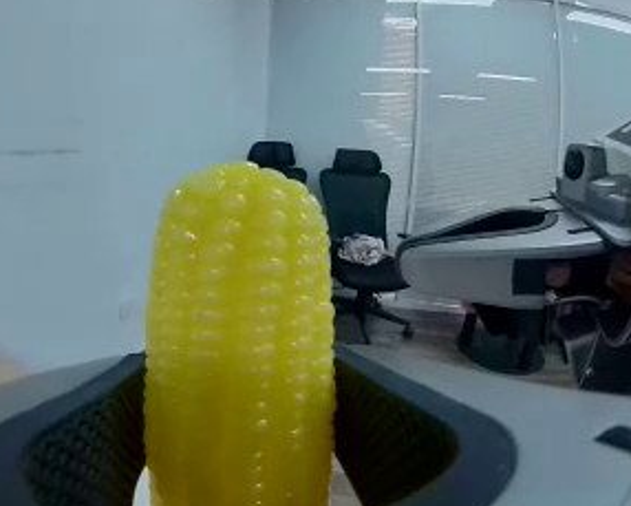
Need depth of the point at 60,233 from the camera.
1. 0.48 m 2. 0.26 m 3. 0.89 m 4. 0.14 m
3. 0.89 m
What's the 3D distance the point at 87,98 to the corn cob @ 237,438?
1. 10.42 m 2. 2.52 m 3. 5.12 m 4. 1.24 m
4. 1.24 m
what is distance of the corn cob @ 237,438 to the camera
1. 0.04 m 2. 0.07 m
2. 0.07 m
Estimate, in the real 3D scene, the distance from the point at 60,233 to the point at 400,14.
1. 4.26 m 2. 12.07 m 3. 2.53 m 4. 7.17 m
3. 2.53 m
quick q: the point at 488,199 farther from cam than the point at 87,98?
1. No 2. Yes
2. Yes
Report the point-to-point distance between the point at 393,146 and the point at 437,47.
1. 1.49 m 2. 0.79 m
2. 0.79 m
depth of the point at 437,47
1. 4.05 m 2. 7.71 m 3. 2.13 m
3. 2.13 m
